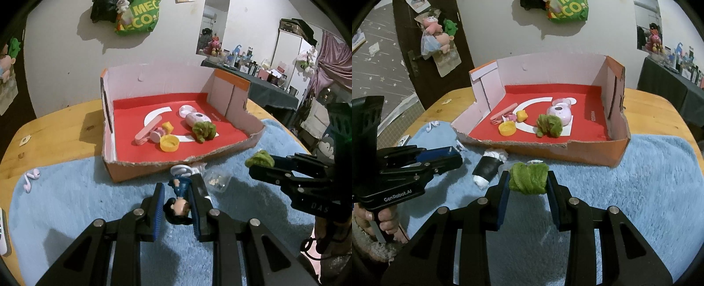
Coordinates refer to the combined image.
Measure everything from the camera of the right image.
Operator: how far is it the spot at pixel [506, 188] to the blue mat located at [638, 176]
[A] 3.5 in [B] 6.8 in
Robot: B
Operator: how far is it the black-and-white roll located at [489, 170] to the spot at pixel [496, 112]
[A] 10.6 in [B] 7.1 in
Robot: B
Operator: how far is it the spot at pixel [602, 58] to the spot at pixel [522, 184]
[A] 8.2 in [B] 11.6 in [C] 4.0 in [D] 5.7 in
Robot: B
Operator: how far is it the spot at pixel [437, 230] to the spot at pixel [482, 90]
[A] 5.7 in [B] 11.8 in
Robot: B
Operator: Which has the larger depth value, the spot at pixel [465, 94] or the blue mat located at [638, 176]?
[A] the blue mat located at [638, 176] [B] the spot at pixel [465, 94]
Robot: B
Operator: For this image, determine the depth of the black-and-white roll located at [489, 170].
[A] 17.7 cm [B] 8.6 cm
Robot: A
